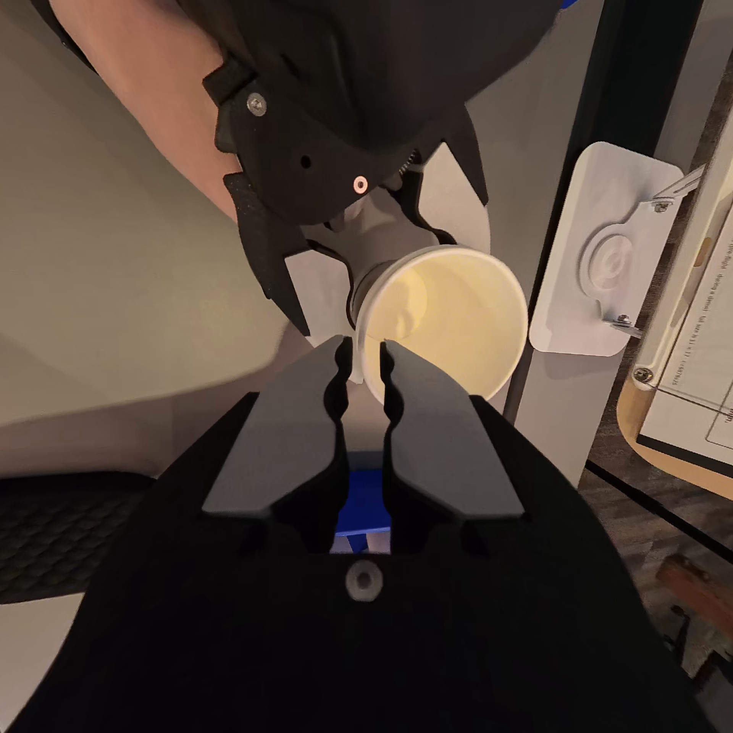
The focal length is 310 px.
| farther item, the cups at (444, 329) vs pixel (349, 151) | The cups at (444, 329). |
| far object pixel (343, 385) vs pixel (133, 579) | Pixel (343, 385). |
| depth reading for pixel (122, 449) | 290 millimeters. |
| pixel (402, 399) z-depth | 92 millimeters. |
| pixel (718, 267) depth | 216 millimeters. |
| straight-line distance the cups at (444, 329) to pixel (133, 579) | 197 millimeters. |
| pixel (416, 183) z distance from camera | 138 millimeters. |
